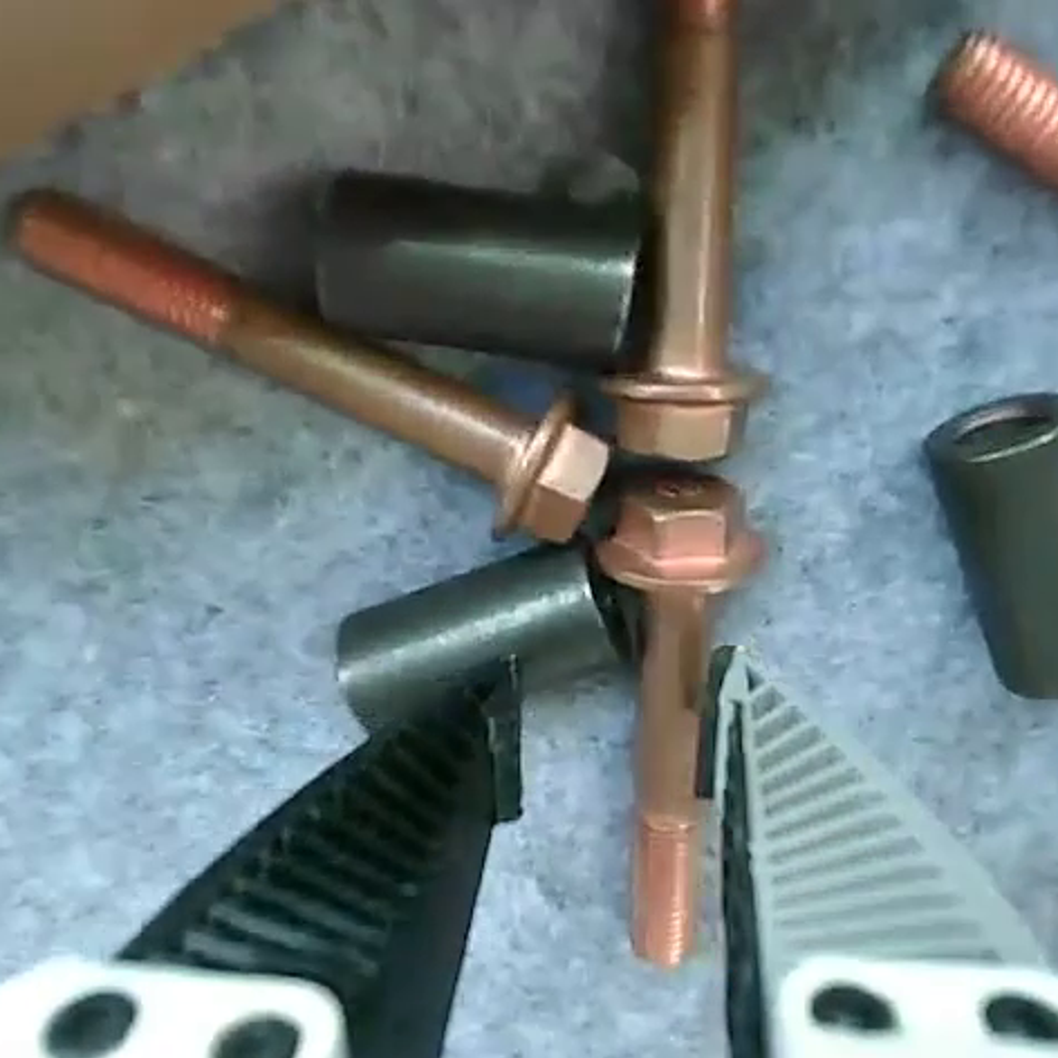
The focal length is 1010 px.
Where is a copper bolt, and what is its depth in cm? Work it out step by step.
Location: (543, 465)
Opposite edges: (29, 260), (594, 489)
Size in pixels = sqrt((594 - 29)**2 + (489 - 260)**2) = 610 px
Actual size ~ 6.4 cm
Depth = focal length * actual size / size in pixels = 1010 * 6.4 / 610 = 10.6 cm
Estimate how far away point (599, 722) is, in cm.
13.4
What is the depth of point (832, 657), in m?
0.131
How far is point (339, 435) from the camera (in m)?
0.120
